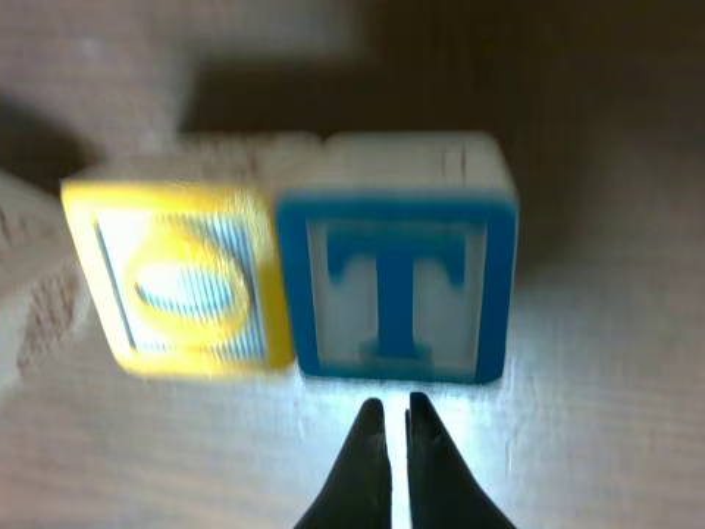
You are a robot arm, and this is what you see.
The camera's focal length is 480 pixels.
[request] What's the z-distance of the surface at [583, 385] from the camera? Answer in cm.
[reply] I'd estimate 9.9 cm.
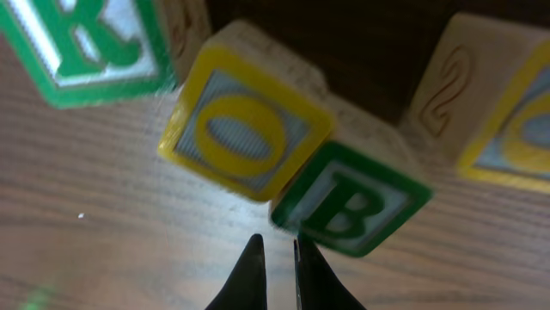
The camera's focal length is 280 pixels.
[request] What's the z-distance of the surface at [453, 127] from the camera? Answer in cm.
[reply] I'd estimate 6.3 cm.
